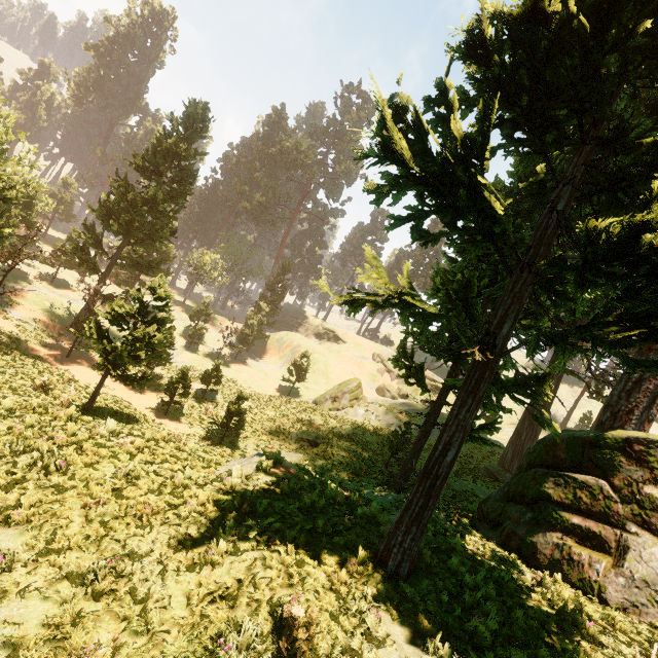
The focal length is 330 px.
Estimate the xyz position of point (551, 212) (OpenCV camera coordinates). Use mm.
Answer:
(4752, -2491, 7023)

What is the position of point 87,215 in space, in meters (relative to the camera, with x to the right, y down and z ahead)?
(-52.26, -24.63, 71.31)

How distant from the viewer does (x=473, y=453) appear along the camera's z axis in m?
31.5

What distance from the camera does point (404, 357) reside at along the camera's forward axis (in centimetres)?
1909

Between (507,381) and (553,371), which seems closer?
(507,381)

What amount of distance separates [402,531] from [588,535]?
7.71m

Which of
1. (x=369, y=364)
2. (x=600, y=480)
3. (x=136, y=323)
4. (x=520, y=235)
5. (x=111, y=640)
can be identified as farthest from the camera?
(x=369, y=364)

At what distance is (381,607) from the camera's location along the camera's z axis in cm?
589

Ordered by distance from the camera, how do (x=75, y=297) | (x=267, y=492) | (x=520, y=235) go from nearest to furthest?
(x=267, y=492)
(x=520, y=235)
(x=75, y=297)

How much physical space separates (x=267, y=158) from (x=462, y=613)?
71866 millimetres

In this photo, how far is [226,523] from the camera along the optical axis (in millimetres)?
6668

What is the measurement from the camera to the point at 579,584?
30.7 feet

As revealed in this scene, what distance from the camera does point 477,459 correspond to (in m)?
30.5

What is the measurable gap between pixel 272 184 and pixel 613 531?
64280 millimetres

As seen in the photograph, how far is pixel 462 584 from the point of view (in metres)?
6.98

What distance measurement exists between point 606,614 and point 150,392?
27.0 metres

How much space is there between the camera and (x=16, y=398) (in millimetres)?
11133

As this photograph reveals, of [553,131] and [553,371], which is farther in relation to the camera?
[553,371]

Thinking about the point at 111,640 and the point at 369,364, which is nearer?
the point at 111,640

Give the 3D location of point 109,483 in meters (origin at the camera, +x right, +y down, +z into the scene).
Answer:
(-4.98, 3.51, 7.47)

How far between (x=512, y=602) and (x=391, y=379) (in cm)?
5573

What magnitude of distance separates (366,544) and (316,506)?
1782 mm

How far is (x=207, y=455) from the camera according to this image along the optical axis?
535 inches
